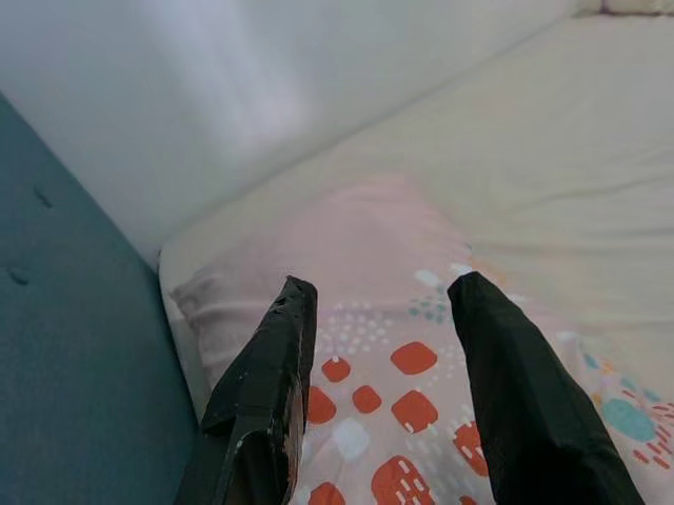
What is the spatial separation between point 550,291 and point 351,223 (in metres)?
0.261

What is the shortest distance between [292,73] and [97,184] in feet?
1.437

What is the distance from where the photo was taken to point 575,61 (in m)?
0.936

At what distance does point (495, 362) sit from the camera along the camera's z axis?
8.1 centimetres

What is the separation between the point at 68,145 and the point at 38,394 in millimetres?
591

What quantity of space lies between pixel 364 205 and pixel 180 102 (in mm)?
494

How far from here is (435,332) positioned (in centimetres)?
35.0

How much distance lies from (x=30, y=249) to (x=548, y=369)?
1.637 feet

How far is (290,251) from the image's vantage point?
0.498 m

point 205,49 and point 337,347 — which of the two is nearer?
point 337,347

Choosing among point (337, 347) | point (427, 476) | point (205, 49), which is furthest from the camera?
point (205, 49)

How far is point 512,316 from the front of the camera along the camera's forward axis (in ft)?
0.279

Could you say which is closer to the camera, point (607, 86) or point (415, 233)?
point (415, 233)

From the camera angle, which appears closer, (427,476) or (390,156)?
(427,476)

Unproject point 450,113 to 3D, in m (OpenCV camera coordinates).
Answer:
(0.231, -0.294, 0.919)

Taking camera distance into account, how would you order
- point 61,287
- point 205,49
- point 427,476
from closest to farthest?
point 427,476 → point 61,287 → point 205,49

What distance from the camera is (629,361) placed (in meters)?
0.439

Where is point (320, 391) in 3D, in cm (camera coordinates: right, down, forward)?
(-1.7, 11.4, 34.5)

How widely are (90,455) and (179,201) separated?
63.4cm

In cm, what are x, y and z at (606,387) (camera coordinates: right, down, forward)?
(18.6, 9.7, 30.2)

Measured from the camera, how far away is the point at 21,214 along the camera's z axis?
460mm

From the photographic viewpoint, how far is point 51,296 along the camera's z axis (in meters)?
0.413

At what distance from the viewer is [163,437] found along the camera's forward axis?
457 mm
